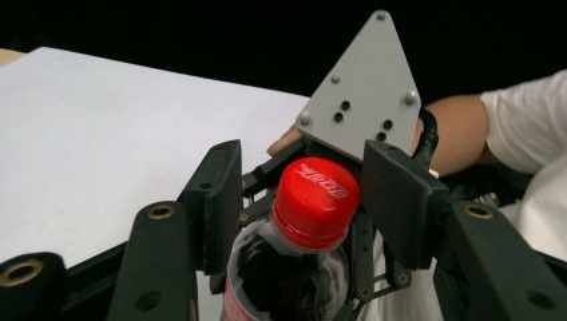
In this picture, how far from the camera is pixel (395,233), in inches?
3.4 in
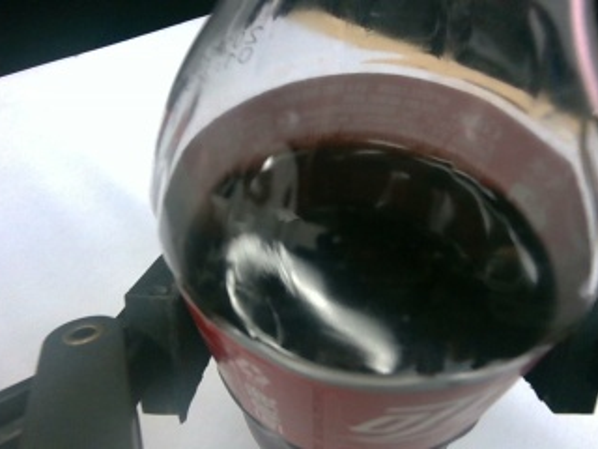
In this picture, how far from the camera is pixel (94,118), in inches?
14.4 in
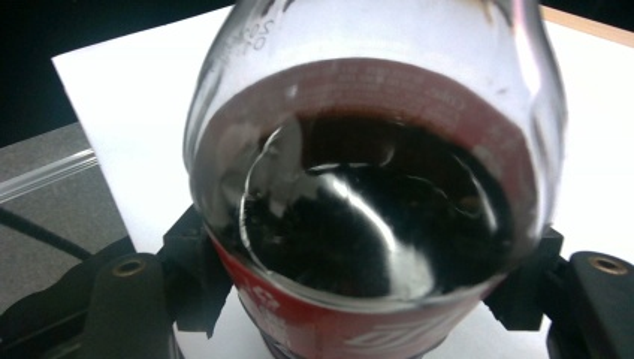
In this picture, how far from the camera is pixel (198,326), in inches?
3.0 in
